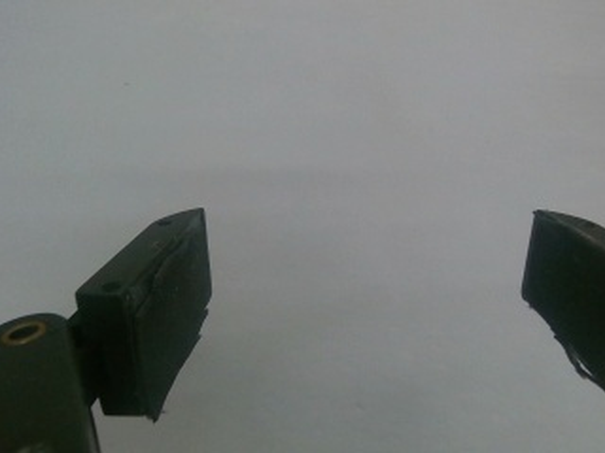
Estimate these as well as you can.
nearer the camera, the surface at 418,297 or the surface at 89,53:
the surface at 418,297
the surface at 507,412 distance from the surface at 89,53:
0.237 meters
the surface at 104,74 z-depth:
0.198 meters
farther of the surface at 392,195 and the surface at 568,129:
the surface at 568,129
range the surface at 335,367 to the surface at 392,195:
0.080 meters
camera depth of the surface at 335,367:
0.131 meters
